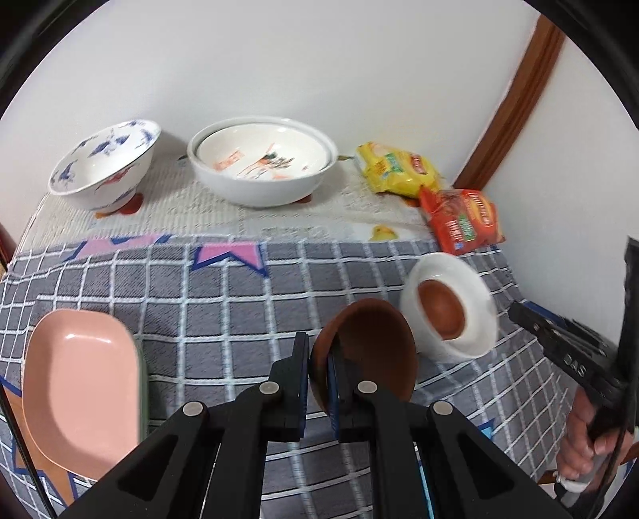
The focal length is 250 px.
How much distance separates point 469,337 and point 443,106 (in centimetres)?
45.8

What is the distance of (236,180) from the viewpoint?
0.226m

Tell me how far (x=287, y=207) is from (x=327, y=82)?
23.5 centimetres

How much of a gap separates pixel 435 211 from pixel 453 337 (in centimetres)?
18.7

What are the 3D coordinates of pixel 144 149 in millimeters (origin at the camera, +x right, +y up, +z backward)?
(-256, 193, -264)

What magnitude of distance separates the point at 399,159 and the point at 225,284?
1.111 feet

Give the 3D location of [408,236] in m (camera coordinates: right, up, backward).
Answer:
(0.131, 0.059, -0.329)

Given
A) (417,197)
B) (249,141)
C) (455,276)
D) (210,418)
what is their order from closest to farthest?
(210,418), (455,276), (249,141), (417,197)

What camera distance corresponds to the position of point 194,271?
8.84 inches

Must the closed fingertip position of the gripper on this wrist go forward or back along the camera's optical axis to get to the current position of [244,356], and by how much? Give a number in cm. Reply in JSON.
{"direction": "forward", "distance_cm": 6.8}

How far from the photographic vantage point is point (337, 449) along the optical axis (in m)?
0.168

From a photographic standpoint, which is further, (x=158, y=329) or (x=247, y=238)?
(x=247, y=238)

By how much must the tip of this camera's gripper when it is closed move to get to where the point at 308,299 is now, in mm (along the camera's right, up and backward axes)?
(-7, 14, -113)

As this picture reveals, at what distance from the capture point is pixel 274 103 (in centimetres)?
32.2

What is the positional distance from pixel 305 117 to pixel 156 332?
388 millimetres

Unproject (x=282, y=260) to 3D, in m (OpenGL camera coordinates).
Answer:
(-0.035, 0.018, -0.258)

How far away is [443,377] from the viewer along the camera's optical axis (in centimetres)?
22.1

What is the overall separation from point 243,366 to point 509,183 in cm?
66.8

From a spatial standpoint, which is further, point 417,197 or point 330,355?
point 417,197

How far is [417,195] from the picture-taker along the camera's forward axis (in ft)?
1.245

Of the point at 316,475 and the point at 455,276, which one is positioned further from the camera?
the point at 455,276

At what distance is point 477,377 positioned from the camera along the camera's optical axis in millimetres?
226

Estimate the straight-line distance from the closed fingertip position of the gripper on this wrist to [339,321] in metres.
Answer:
0.023

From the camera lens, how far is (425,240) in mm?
334

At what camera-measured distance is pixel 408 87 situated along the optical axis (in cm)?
32.9

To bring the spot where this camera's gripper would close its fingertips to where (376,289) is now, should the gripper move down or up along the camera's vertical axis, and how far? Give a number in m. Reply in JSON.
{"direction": "up", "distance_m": 0.022}

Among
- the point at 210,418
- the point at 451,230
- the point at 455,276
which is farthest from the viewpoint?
the point at 451,230
